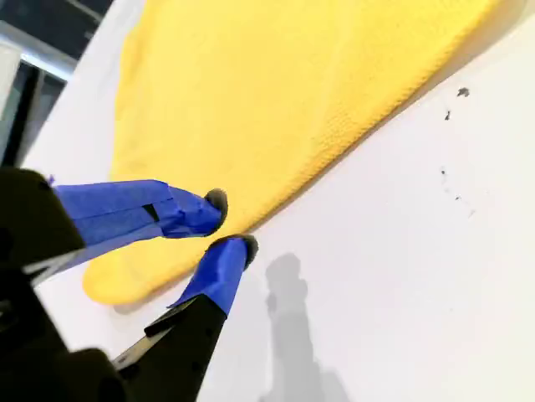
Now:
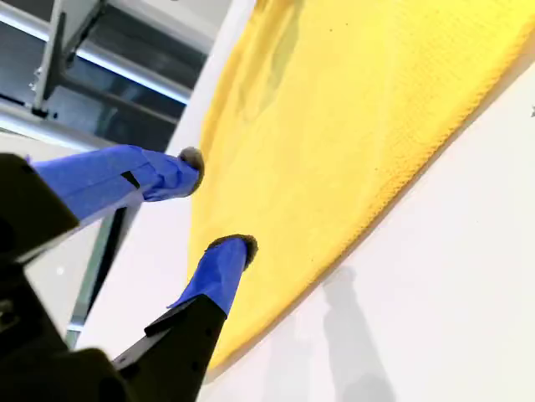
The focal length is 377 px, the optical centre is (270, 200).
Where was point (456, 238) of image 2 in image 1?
[369, 212]
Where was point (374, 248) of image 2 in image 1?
[301, 209]
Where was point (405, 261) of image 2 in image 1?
[326, 225]
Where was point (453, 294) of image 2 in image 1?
[359, 258]
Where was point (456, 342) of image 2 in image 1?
[355, 296]
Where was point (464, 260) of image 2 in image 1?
[372, 231]
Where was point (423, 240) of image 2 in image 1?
[343, 210]
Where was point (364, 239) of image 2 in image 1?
[294, 200]
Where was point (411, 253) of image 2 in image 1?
[332, 219]
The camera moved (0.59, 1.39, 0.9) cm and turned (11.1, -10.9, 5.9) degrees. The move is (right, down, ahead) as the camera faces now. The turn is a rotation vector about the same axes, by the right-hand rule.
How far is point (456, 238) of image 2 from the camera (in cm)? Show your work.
In image 1: (369, 212)
Lens distortion: small
Without the rotation = (369, 212) rotated by (-11.1, 10.9, -5.9) degrees = (459, 275)
Shift in y = 275 - 238 = 37 px
Pixels from centre = 275 - 200 = 75 px
Depth = (focal length * move down - pixels from centre * move ahead) / shift = (377 * 1.39 - 75 * 0.9) / 37 = (524.03 - 67.5) / 37 = 456.53 / 37 = 12.3 cm
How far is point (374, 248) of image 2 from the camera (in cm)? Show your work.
In image 1: (301, 209)
Lens distortion: small
Without the rotation = (301, 209) rotated by (-11.1, 10.9, -5.9) degrees = (382, 278)
Shift in y = 278 - 248 = 30 px
Pixels from centre = 278 - 200 = 78 px
Depth = (focal length * move down - pixels from centre * move ahead) / shift = (377 * 1.39 - 78 * 0.9) / 30 = (524.03 - 70.2) / 30 = 453.83 / 30 = 15.1 cm
